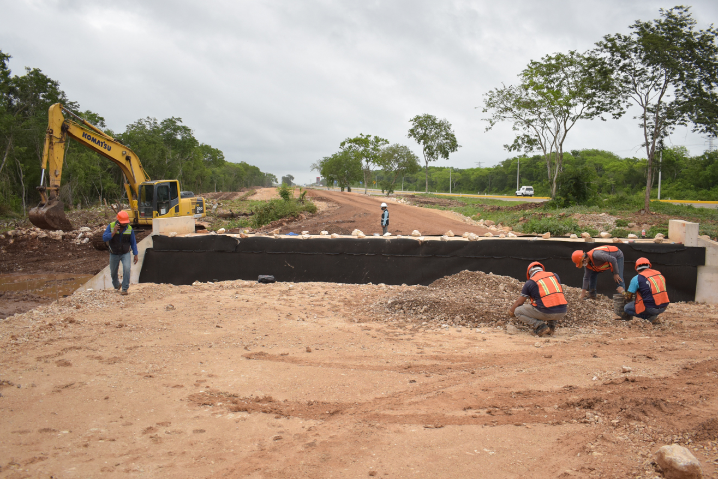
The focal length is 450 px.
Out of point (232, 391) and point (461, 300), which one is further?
point (461, 300)

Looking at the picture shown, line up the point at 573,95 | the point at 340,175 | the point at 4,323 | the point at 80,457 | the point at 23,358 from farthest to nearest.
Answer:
the point at 340,175, the point at 573,95, the point at 4,323, the point at 23,358, the point at 80,457

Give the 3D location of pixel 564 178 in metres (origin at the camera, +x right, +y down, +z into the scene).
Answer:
(12.04, -3.55, 26.44)

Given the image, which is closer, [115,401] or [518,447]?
[518,447]

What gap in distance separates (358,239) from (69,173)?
29592 mm

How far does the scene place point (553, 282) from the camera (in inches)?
247

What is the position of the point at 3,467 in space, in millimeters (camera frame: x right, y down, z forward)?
(-2527, 1624, 3199)

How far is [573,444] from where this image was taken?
11.5ft

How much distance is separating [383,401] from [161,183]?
16477mm

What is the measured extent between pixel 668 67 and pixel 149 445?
24.7m

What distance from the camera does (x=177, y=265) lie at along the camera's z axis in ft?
34.1

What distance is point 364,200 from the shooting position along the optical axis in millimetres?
38186

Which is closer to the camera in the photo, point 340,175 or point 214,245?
point 214,245

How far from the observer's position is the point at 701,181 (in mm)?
43016

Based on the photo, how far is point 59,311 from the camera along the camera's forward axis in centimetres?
762

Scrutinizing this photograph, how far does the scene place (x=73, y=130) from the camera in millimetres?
15708

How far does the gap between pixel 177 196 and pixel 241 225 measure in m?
4.00

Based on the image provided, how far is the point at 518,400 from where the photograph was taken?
14.0 ft

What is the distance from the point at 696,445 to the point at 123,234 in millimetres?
9012

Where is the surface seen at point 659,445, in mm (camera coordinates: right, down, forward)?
(2285, 1570, 3416)

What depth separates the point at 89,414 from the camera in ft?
13.2

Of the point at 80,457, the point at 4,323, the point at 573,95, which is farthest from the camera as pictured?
the point at 573,95

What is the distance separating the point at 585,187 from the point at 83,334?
26.6 meters
